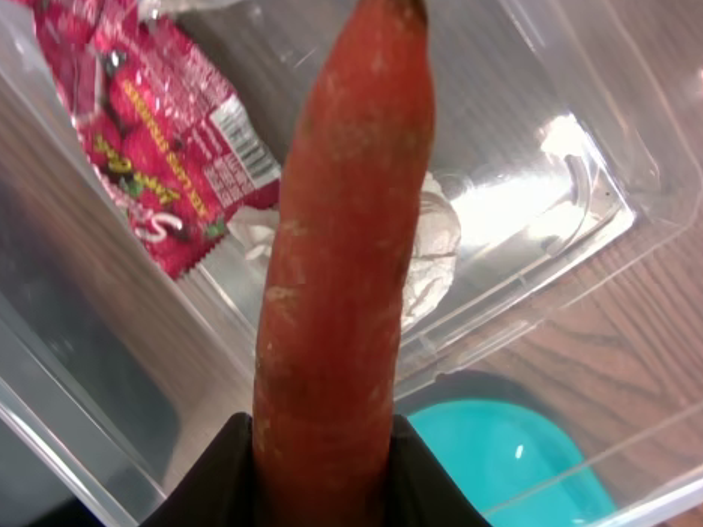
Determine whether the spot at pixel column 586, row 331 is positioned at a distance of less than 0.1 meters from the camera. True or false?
False.
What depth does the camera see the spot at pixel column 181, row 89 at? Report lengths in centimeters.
It's 18 centimeters away.
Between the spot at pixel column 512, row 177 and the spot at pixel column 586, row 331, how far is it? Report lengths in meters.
About 0.07 meters.
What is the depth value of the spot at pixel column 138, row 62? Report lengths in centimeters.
Its depth is about 18 centimeters.
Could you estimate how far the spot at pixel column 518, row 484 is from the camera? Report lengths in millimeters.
It's about 233 millimeters away.
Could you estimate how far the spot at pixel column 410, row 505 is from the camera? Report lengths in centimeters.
The spot at pixel column 410, row 505 sits about 6 centimeters away.
